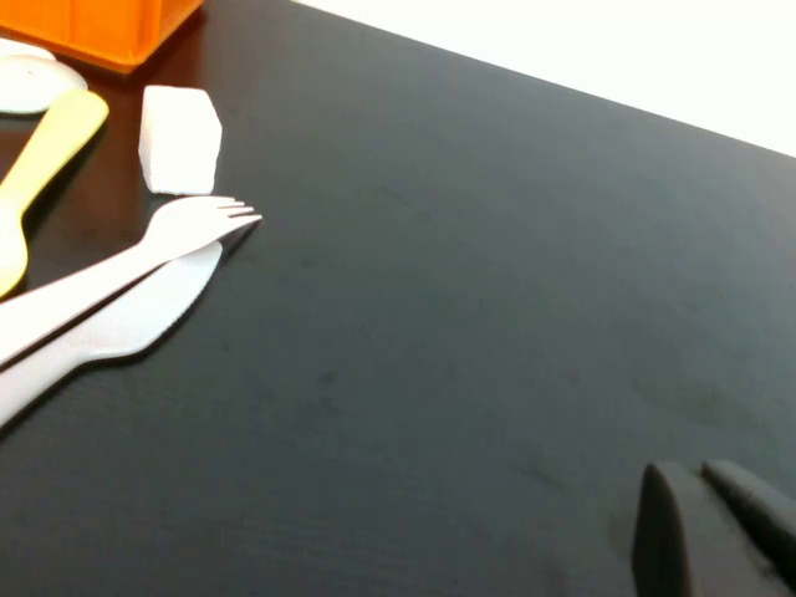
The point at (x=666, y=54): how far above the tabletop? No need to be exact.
34 mm

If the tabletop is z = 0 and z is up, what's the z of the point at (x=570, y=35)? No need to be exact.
27 mm

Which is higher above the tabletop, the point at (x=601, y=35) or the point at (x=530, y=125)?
the point at (x=601, y=35)

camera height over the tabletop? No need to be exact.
203 mm

